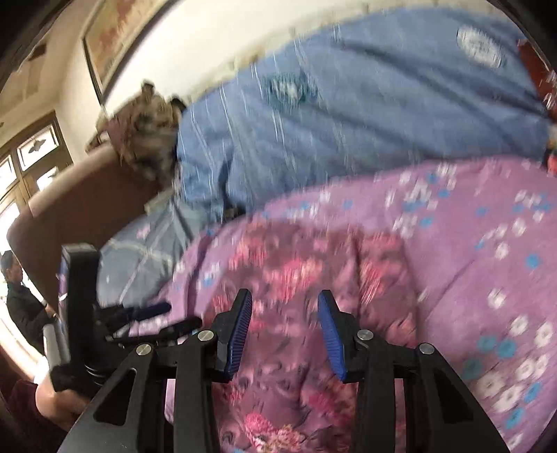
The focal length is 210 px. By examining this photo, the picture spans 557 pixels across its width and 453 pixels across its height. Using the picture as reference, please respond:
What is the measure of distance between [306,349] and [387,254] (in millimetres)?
131

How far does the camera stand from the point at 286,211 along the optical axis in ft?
1.633

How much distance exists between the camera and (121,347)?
0.106 meters

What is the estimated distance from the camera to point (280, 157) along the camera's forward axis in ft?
1.730

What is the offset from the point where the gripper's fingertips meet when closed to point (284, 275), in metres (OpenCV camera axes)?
(0.001, 0.004, 0.109)

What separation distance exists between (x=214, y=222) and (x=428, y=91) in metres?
0.705

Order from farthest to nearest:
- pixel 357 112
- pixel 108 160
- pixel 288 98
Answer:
1. pixel 108 160
2. pixel 288 98
3. pixel 357 112

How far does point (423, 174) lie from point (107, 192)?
0.990m

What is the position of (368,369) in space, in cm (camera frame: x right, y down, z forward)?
(2.9, 4.4, 5.9)

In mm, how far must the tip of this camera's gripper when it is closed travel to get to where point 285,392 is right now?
83

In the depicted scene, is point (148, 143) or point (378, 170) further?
point (148, 143)

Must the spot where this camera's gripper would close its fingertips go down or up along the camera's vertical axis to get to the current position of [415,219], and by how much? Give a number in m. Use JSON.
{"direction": "up", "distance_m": 0.066}

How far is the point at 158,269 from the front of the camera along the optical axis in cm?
50.3

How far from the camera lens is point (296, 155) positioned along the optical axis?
50.6 centimetres

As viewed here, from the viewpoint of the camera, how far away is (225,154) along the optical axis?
0.622 m

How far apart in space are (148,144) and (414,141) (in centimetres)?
90.6

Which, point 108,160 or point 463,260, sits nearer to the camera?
point 463,260

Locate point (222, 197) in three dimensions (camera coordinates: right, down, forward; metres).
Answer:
(-0.189, -0.133, 0.652)

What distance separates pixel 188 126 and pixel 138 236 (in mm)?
437

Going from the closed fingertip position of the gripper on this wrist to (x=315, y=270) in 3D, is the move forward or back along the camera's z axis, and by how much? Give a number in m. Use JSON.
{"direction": "forward", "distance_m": 0.097}

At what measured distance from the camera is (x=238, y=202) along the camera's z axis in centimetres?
64.6

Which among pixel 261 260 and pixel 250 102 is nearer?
pixel 261 260

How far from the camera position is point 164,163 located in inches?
30.69

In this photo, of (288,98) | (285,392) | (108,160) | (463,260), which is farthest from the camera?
(108,160)

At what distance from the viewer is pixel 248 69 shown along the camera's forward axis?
0.510 metres

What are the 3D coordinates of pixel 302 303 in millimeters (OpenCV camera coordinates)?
(19, 62, 203)

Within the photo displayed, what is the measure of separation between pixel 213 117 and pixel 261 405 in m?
0.740
